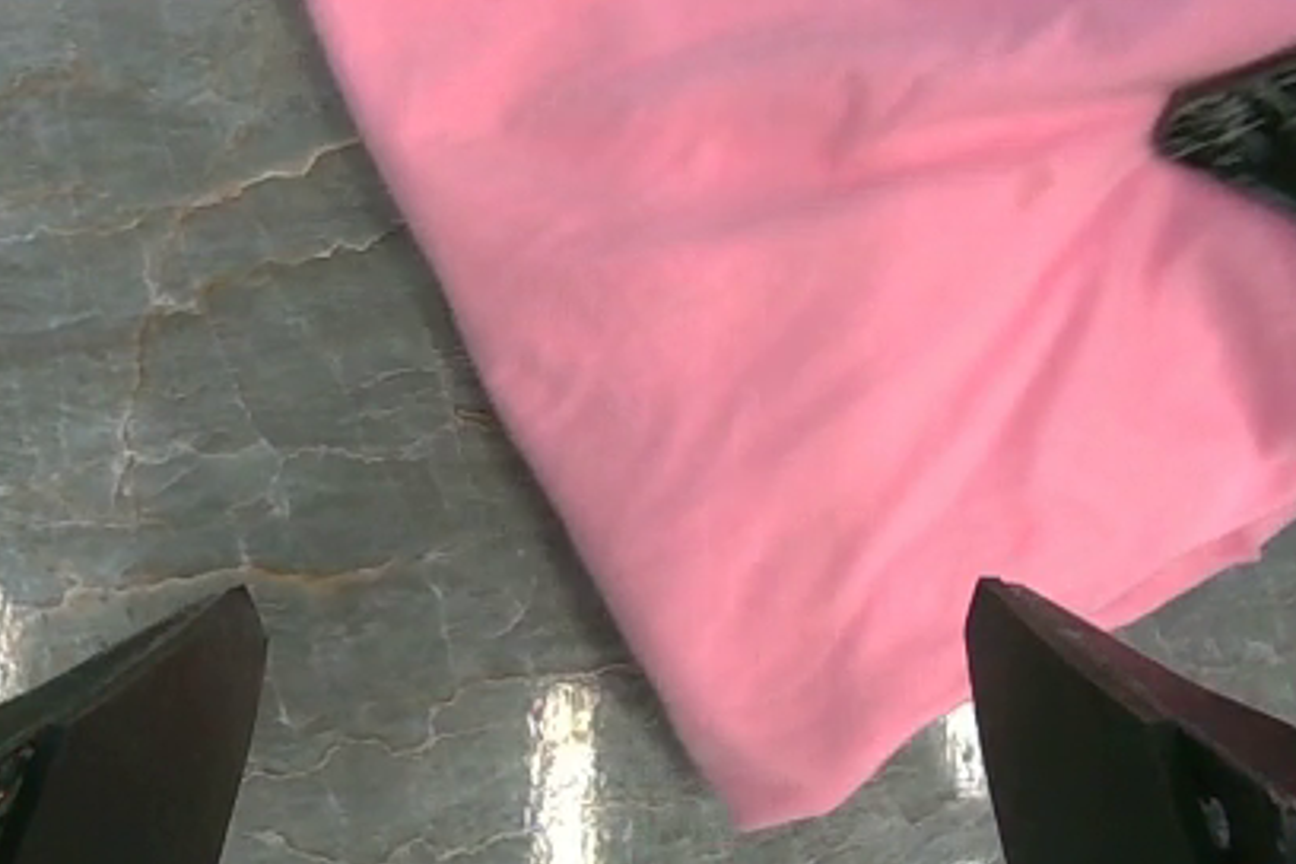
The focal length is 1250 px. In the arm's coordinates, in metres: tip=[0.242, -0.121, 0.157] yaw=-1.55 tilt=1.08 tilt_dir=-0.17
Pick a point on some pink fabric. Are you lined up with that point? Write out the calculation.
Pink fabric: at (757, 61)
Where the gripper would land, going straight down: (403, 644)
Error right in the picture ≈ 0.063 m
Error up in the picture ≈ 0.124 m
Picture right, in the arm's axes = (cos(yaw), sin(yaw)) = (cos(-1.55), sin(-1.55)) = (0.021, -1.000)
Picture up, in the arm's axes = (-sin(yaw), cos(yaw)) = (1.000, 0.021)
Move = error right × picture right + error up × picture up = 0.063 × (0.021, -1.000) + 0.124 × (1.000, 0.021) = (0.125, -0.060) m
New position = tip + move = (0.242, -0.121) + (0.125, -0.060) = (0.367, -0.181) m
Distance to move = √(0.125² + (-0.060)²) = 0.139 m
Lined up (within 0.02 m)? 0.139 ≥ 0.02, so no
